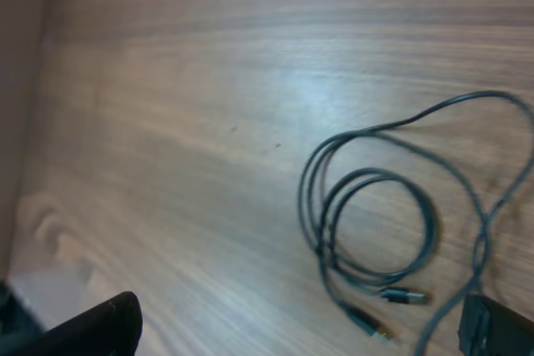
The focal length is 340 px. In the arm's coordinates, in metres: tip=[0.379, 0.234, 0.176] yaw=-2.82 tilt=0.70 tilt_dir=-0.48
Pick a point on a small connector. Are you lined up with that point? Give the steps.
Small connector: pixel (403, 296)
Spot straight below the gripper: (431, 244)
Gap right in the picture ≈ -0.021 m
Gap up in the picture ≈ -0.041 m
Picture right, in the arm's axes = (cos(yaw), sin(yaw)) = (cos(-2.82), sin(-2.82)) = (-0.949, -0.316)
Picture up, in the arm's axes = (-sin(yaw), cos(yaw)) = (0.316, -0.949)
Move = gap right × picture right + gap up × picture up = -0.021 × (-0.949, -0.316) + (-0.041) × (0.316, -0.949) = (0.007, 0.046) m
New position = tip + move = (0.379, 0.234) + (0.007, 0.046) = (0.386, 0.280) m
Length of the move = √(0.007² + 0.046²) = 0.047 m
Lined up (within 0.02 m)? 0.047 ≥ 0.02, so no
